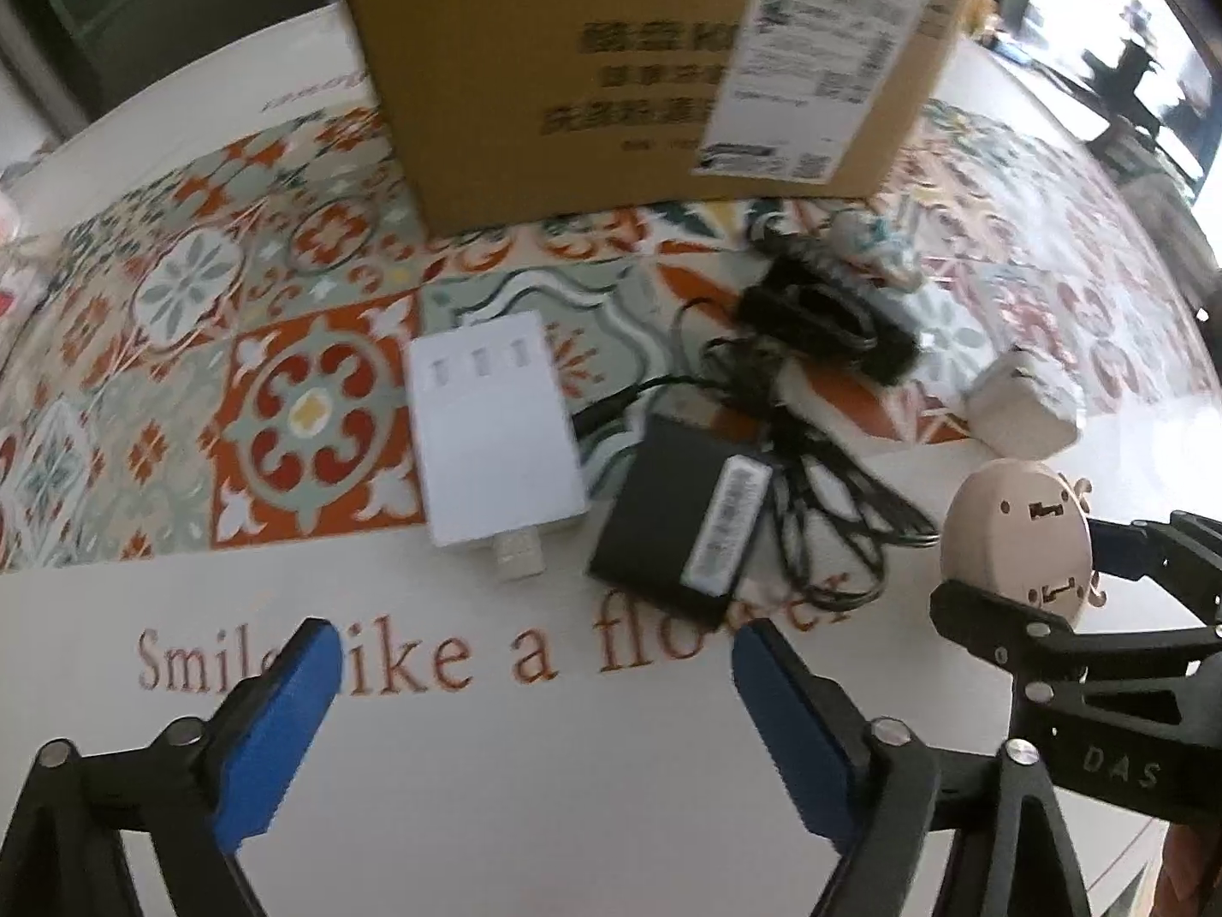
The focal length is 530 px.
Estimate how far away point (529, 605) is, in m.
0.165
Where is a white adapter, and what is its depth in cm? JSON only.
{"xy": [497, 453], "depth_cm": 16.4}
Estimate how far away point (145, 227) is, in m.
0.255
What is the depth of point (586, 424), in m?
0.182
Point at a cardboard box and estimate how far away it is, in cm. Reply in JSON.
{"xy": [549, 47], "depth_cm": 12.7}
